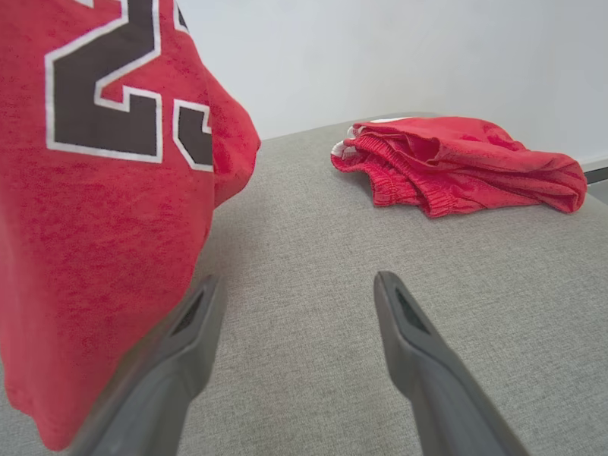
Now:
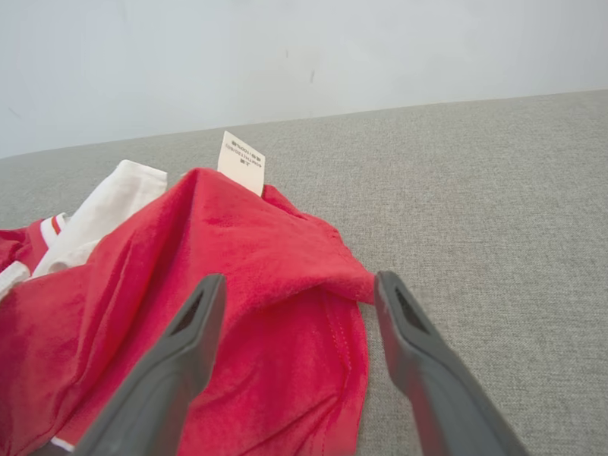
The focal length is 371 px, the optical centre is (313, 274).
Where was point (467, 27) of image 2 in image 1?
[229, 88]
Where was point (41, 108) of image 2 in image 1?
out of view
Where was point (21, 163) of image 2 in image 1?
out of view
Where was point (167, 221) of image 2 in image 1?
moved
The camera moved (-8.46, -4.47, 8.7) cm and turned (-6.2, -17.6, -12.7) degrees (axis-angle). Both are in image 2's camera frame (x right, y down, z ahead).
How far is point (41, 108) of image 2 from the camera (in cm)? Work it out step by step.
In image 1: out of view, so can't triangulate
Depth by eye: about 67.0 cm
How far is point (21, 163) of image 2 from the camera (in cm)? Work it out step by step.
In image 1: out of view, so can't triangulate
Depth by eye: about 46.0 cm
